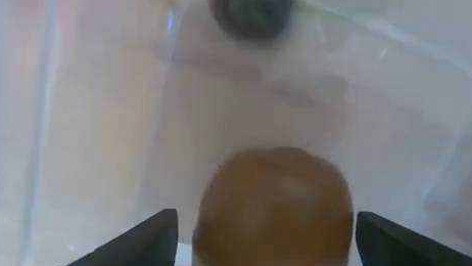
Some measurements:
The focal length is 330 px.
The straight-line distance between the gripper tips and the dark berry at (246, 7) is 7.3 cm.
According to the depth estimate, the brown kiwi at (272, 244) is 9.6 cm from the camera.
